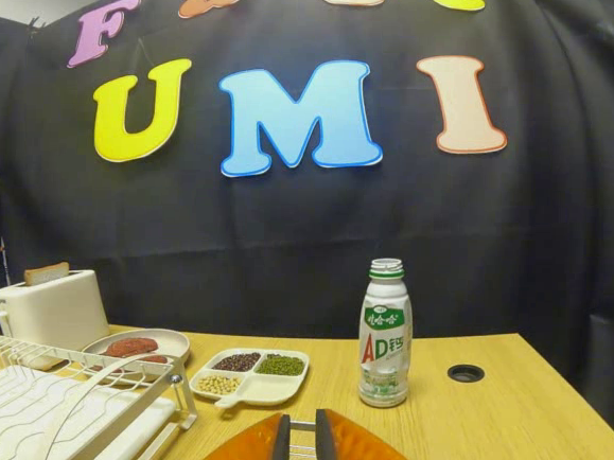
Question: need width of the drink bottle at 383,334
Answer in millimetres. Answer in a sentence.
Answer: I'd estimate 59 millimetres.

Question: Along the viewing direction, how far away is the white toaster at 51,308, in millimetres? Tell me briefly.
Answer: Estimated at 478 millimetres.

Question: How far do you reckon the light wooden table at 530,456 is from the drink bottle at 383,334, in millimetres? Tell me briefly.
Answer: ~226 millimetres

